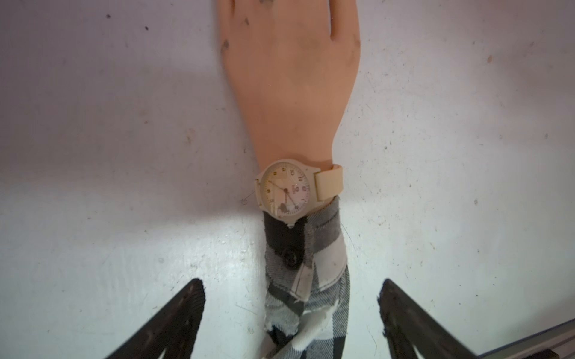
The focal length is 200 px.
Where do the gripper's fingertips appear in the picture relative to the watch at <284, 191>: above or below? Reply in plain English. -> The gripper's fingertips appear below the watch at <284, 191> in the picture.
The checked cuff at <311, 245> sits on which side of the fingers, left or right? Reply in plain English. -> From the hand's current position, the checked cuff at <311, 245> is to the right.
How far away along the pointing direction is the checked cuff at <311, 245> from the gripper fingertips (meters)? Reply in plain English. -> The checked cuff at <311, 245> lies ahead of the gripper tips, along the gripper axis, by 0.022 meters.
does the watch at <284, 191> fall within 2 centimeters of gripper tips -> no
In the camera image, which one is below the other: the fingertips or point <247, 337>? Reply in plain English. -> Point <247, 337> appears below the fingertips in the camera image.
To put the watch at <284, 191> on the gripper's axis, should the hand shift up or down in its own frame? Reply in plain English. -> In the gripper's own frame, pointing straight at the watch at <284, 191> requires the gripper to move up.
